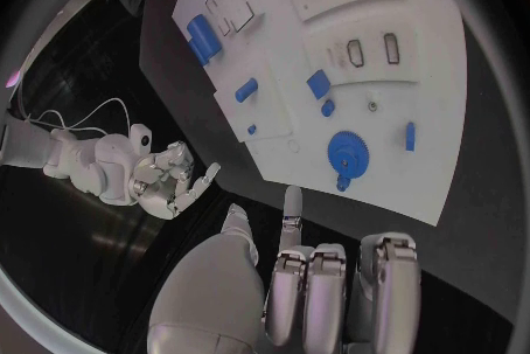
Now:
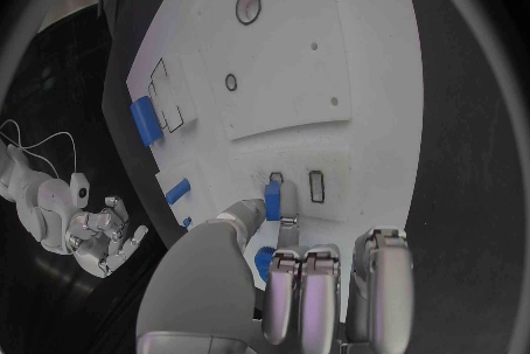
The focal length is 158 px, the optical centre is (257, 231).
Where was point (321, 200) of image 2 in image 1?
[396, 61]
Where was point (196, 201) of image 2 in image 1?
[262, 102]
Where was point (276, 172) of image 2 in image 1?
[353, 40]
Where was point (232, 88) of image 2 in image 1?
out of view
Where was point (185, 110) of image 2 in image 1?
[253, 5]
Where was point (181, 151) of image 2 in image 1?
[245, 54]
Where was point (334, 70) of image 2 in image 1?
out of view
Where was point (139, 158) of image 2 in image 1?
[190, 90]
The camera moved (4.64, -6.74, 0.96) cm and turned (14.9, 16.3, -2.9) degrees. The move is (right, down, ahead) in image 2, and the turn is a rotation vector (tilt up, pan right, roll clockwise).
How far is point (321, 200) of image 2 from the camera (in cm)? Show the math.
Same point in image 1: (396, 61)
Lens distortion: too large to triangulate
Depth ≈ 12.5 cm
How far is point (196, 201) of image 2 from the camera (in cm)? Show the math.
Same point in image 1: (262, 102)
Lens distortion: too large to triangulate
Depth ≈ 23.4 cm
